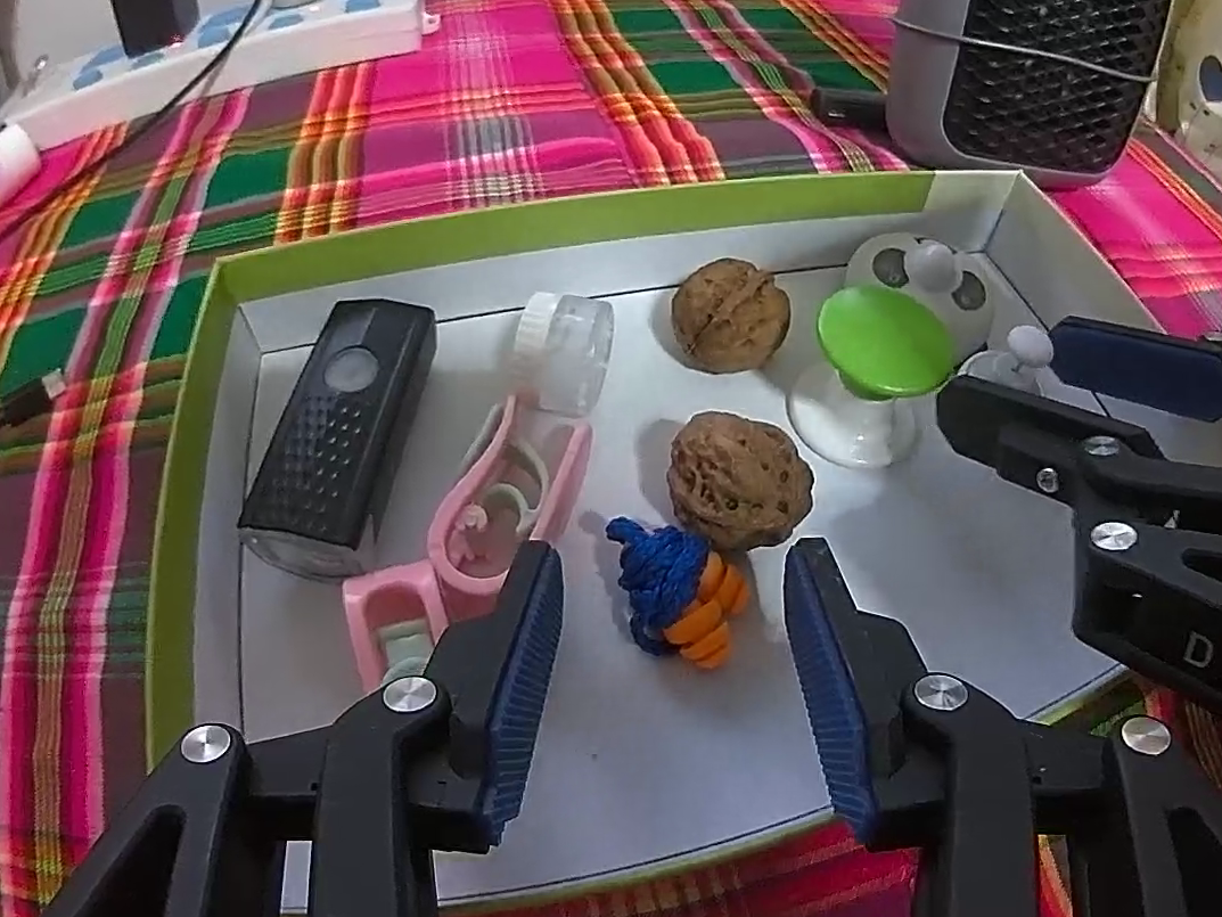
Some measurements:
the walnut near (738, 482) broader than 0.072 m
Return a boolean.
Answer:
False
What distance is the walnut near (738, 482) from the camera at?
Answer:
0.131 m.
